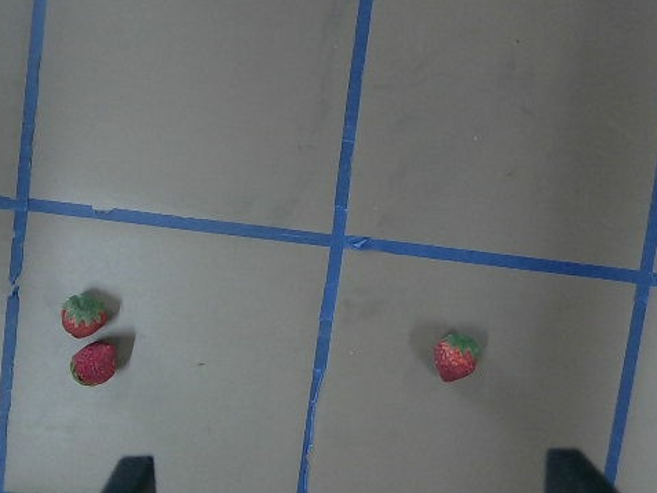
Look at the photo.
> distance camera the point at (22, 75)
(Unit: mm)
469
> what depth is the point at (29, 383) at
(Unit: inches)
19.3
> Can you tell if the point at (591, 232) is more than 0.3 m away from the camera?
yes
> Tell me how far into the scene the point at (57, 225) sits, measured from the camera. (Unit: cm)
48.0
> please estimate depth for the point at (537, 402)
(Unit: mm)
505
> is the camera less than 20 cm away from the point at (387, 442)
no
